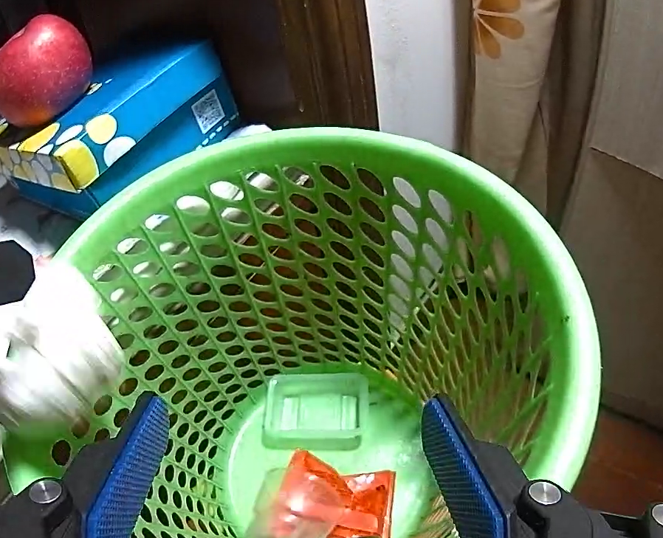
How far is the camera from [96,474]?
3.04 inches

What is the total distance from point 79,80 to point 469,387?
1.180 ft

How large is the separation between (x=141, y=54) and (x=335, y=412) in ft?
1.165

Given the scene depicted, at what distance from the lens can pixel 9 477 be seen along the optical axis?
0.138 m

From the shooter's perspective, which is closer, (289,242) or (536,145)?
(289,242)

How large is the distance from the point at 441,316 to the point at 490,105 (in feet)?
1.303

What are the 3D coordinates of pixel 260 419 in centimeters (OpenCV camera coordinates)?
(-6.3, 13.6, 39.1)

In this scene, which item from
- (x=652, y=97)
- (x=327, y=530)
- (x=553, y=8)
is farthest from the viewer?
(x=553, y=8)

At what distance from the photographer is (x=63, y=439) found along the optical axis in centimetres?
18.1

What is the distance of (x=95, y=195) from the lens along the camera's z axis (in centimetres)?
27.5

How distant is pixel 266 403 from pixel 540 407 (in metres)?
0.272

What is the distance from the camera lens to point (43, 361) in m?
0.131

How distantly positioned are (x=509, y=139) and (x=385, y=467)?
46.7cm

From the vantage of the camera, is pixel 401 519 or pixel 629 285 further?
pixel 629 285

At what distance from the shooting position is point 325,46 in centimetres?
31.3

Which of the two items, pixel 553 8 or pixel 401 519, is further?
pixel 553 8

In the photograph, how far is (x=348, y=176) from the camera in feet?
0.893

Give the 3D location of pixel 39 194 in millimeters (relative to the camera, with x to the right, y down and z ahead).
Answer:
(-256, -69, 340)

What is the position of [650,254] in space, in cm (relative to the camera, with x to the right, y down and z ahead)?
(39.5, -2.0, 46.1)

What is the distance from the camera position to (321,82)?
13.03 inches

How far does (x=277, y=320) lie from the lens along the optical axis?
0.365 metres

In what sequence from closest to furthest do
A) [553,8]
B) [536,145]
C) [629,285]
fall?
[553,8], [629,285], [536,145]
